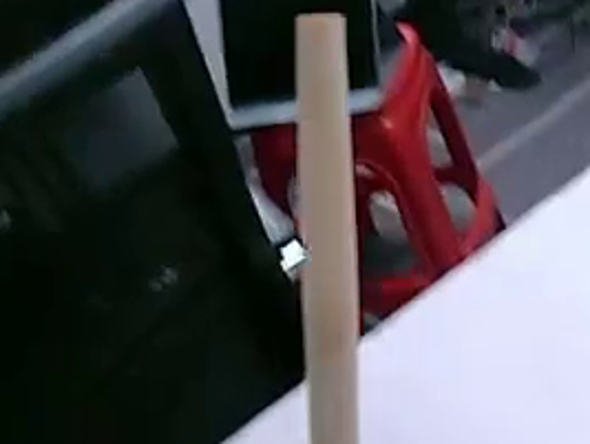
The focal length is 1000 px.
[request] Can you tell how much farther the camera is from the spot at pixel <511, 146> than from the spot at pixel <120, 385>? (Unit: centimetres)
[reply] Approximately 141.4 centimeters.
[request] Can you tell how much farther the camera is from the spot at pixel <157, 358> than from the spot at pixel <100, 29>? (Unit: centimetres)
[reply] Approximately 14.3 centimeters.
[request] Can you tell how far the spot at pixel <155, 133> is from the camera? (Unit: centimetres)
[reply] Approximately 71.0 centimeters.
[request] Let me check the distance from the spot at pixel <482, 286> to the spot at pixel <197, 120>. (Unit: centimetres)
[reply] Approximately 24.9 centimeters.
